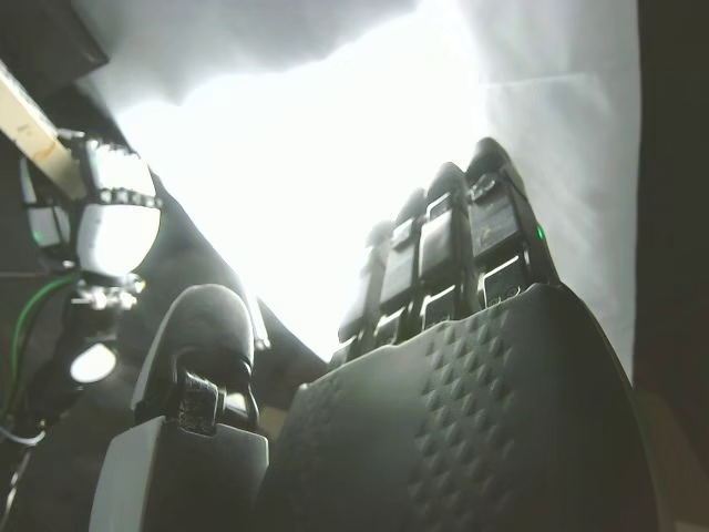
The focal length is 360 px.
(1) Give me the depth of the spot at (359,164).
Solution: 42.9 cm
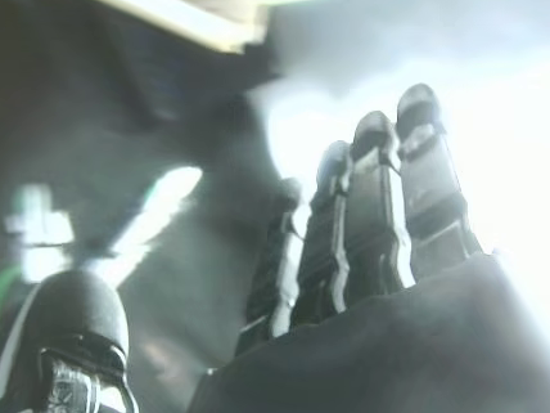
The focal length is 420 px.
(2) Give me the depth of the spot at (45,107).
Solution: 71.0 cm
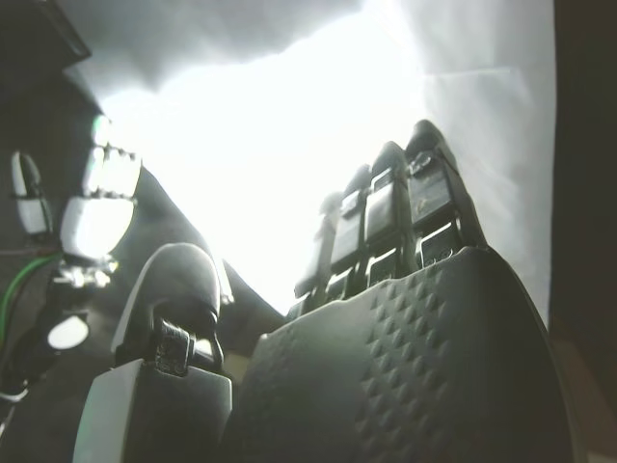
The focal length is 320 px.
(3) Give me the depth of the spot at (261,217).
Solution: 59.8 cm
